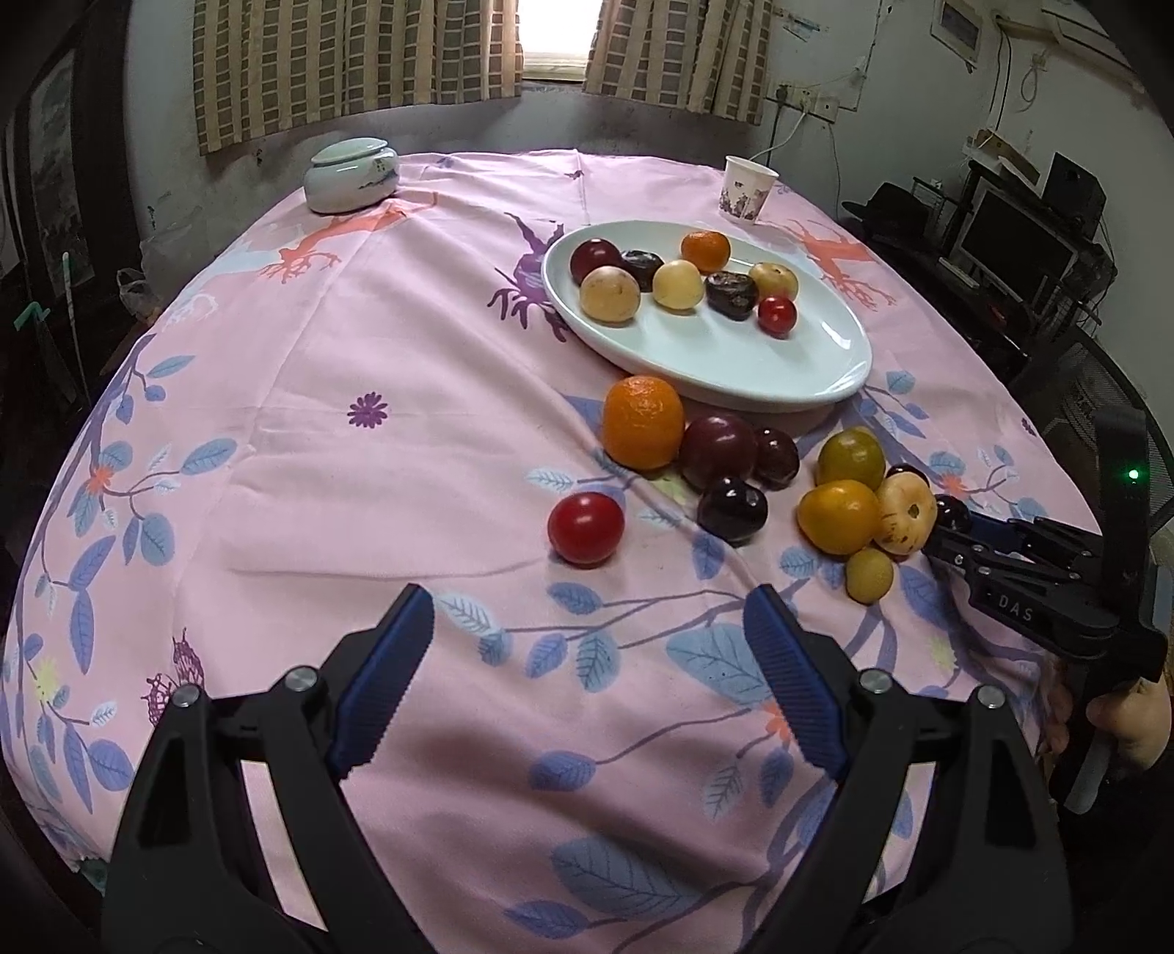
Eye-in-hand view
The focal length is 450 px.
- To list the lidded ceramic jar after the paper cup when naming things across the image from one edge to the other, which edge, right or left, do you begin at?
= right
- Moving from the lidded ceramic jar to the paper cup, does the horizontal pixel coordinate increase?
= yes
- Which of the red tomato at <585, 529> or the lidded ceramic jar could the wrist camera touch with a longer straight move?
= the lidded ceramic jar
